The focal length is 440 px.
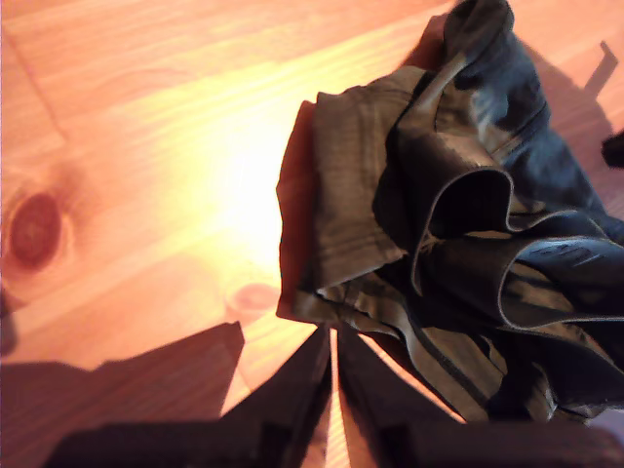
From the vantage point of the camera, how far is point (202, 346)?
18.1 centimetres

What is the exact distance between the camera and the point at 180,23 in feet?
0.59

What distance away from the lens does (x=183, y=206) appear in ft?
0.59

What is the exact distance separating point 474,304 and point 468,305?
1.5 centimetres

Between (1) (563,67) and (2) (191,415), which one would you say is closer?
(2) (191,415)

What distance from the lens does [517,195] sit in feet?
0.76

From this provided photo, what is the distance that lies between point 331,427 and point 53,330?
122 mm

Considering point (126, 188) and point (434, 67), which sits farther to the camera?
point (434, 67)

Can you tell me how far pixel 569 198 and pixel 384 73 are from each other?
0.13 m

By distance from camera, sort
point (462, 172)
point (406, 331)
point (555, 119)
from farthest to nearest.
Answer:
point (555, 119) → point (406, 331) → point (462, 172)

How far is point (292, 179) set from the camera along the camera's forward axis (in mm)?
196

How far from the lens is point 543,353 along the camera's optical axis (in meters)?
0.22

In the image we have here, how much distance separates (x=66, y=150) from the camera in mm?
165

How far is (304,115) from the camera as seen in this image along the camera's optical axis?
0.20m

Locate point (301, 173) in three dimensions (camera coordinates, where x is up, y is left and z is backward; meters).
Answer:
(0.031, 0.010, -0.197)

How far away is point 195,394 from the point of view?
0.18m

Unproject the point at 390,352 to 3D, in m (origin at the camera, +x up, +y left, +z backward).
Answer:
(-0.053, -0.032, -0.212)

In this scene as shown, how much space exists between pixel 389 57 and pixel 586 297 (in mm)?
152

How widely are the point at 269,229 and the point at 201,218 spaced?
1.14 inches

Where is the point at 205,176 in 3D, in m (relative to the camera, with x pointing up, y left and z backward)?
(0.027, 0.049, -0.182)

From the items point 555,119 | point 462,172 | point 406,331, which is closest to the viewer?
point 462,172

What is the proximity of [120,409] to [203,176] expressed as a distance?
0.314 ft
